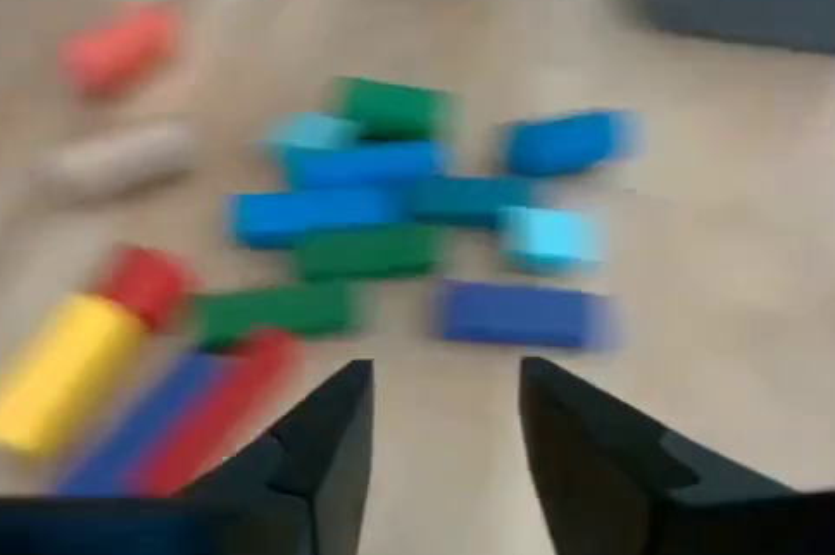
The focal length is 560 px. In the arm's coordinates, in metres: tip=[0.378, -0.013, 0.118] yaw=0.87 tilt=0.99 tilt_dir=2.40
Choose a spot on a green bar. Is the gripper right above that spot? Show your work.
Green bar: at (397, 111)
Spot straight below the gripper: (399, 533)
Error right in the picture: about -0.003 m
Error up in the picture: about 0.205 m
Picture right, in the arm's axes = (cos(yaw), sin(yaw)) = (cos(0.87), sin(0.87)) = (0.645, 0.764)
Picture up, in the arm's axes = (-sin(yaw), cos(yaw)) = (-0.764, 0.645)
Move = error right * picture right + error up * picture up = -0.003 * (0.645, 0.764) + 0.205 * (-0.764, 0.645) = (-0.159, 0.130) m
Goal = tip + move = (0.378, -0.013) + (-0.159, 0.130) = (0.219, 0.117) m
Distance to move = sqrt((-0.159)^2 + 0.130^2) = 0.205 m
Lined up (within 0.02 m)? 0.205 >= 0.02, so no
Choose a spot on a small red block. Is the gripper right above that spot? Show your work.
Small red block: at (149, 281)
Spot straight below the gripper: (399, 533)
Error right in the picture: about -0.108 m
Error up in the picture: about 0.094 m
Picture right, in the arm's axes = (cos(yaw), sin(yaw)) = (cos(0.87), sin(0.87)) = (0.645, 0.764)
Picture up, in the arm's axes = (-sin(yaw), cos(yaw)) = (-0.764, 0.645)
Move = error right * picture right + error up * picture up = -0.108 * (0.645, 0.764) + 0.094 * (-0.764, 0.645) = (-0.141, -0.022) m
Goal = tip + move = (0.378, -0.013) + (-0.141, -0.022) = (0.237, -0.035) m
Distance to move = sqrt((-0.141)^2 + (-0.022)^2) = 0.143 m
Lined up (within 0.02 m)? 0.143 >= 0.02, so no
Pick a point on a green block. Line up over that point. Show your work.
Green block: at (385, 250)
Spot straight below the gripper: (399, 533)
Error right in the picture: about -0.008 m
Error up in the picture: about 0.121 m
Picture right, in the arm's axes = (cos(yaw), sin(yaw)) = (cos(0.87), sin(0.87)) = (0.645, 0.764)
Picture up, in the arm's axes = (-sin(yaw), cos(yaw)) = (-0.764, 0.645)
Move = error right * picture right + error up * picture up = -0.008 * (0.645, 0.764) + 0.121 * (-0.764, 0.645) = (-0.098, 0.072) m
Goal = tip + move = (0.378, -0.013) + (-0.098, 0.072) = (0.280, 0.059) m
Distance to move = sqrt((-0.098)^2 + 0.072^2) = 0.122 m
Lined up before moving (within 0.02 m)? 0.122 >= 0.02, so no
